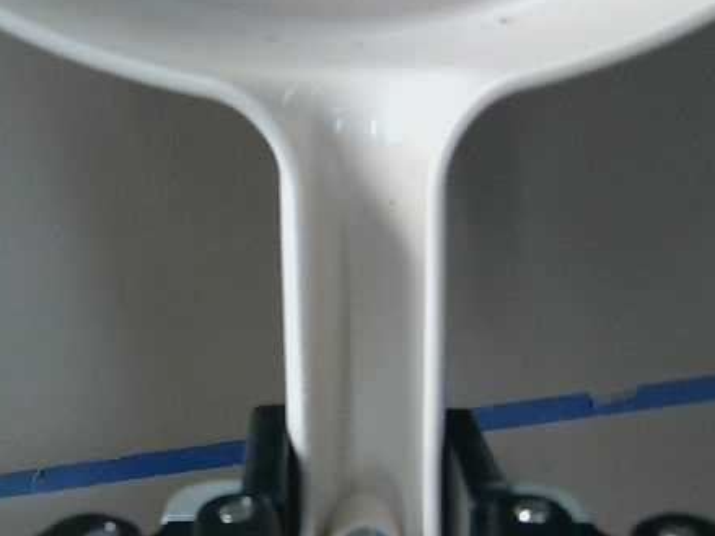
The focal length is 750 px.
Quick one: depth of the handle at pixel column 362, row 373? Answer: It's 14.7 centimetres away.
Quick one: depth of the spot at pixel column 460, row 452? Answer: It's 13.3 centimetres away.
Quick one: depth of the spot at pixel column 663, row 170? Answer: It's 24.2 centimetres away.
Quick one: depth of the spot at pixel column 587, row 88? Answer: It's 23.3 centimetres away.
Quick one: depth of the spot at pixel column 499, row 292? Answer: It's 24.6 centimetres away.
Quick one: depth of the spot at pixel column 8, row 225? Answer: It's 22.6 centimetres away.
